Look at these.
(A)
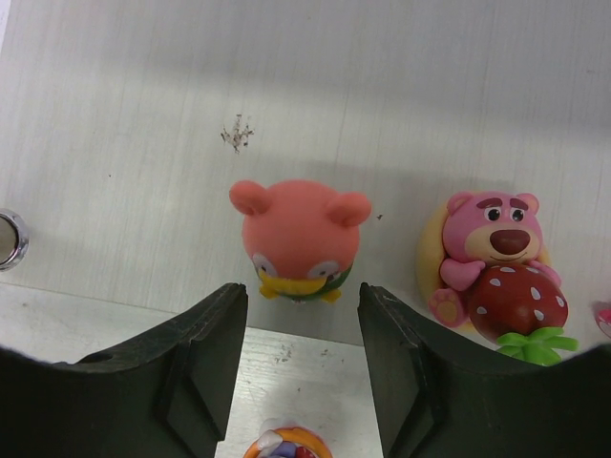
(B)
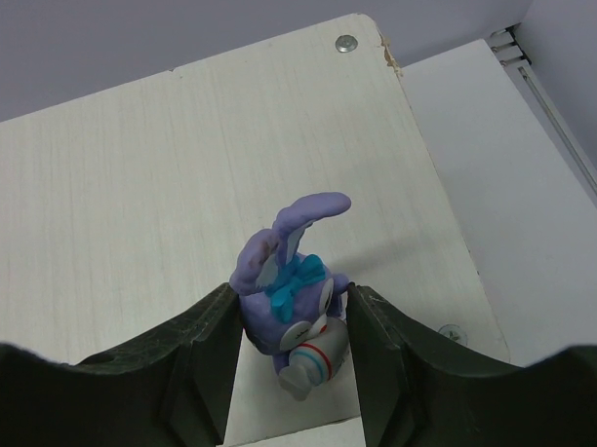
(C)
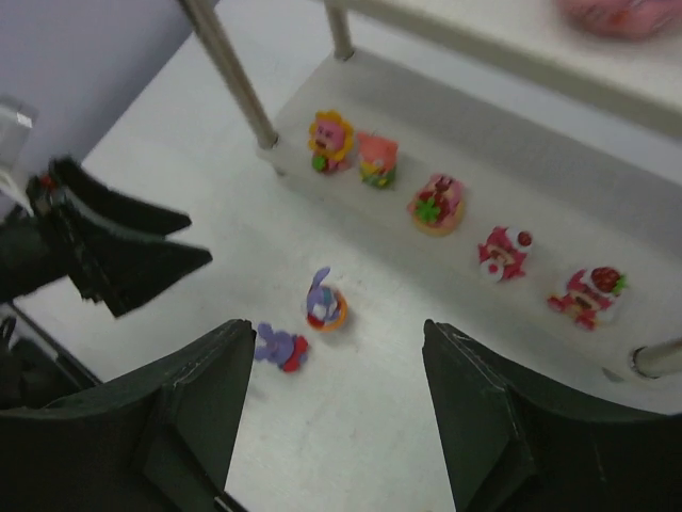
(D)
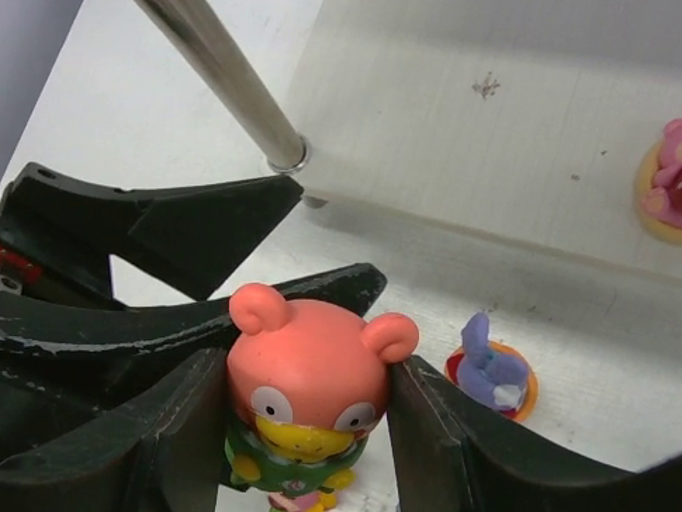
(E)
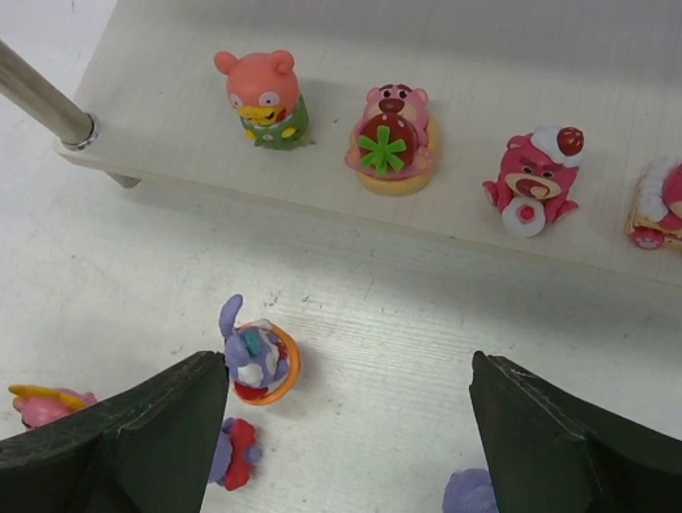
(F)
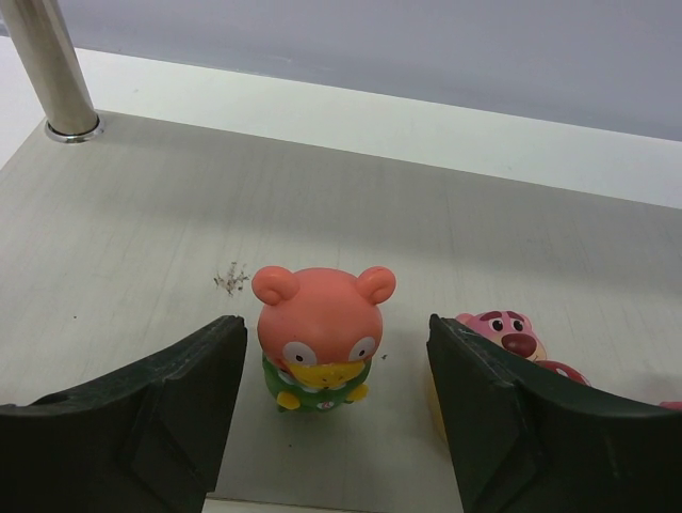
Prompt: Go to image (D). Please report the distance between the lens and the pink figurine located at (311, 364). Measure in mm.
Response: 123mm.

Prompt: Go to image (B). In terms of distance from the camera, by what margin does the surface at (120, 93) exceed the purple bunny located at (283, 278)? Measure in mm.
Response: 105mm.

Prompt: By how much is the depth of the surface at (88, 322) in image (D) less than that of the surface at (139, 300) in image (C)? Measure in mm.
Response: 175mm.

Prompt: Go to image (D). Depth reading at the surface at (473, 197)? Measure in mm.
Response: 331mm.

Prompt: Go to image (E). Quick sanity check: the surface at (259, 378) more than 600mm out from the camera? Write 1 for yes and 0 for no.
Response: 0

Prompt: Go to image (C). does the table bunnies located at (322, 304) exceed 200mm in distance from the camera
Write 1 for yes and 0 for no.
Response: 1

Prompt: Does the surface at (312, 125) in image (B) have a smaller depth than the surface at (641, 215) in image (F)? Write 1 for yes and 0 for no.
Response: 1

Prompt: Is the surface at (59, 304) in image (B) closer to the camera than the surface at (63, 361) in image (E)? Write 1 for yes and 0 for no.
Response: 1

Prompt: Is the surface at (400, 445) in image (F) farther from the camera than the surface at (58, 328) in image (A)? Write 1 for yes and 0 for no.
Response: 0

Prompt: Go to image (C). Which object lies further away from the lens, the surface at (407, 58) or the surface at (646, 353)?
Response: The surface at (407, 58).

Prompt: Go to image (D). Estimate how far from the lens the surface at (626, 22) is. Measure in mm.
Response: 339mm.

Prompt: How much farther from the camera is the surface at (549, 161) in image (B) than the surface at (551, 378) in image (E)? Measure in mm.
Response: 204mm.

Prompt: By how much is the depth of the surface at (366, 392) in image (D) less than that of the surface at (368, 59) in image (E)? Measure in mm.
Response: 220mm.

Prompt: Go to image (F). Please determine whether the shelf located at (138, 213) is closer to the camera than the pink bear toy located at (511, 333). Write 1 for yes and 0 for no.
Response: 0

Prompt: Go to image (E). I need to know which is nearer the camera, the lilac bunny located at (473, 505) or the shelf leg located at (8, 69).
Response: The lilac bunny.

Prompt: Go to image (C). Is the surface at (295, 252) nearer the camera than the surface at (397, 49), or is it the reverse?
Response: The surface at (295, 252).

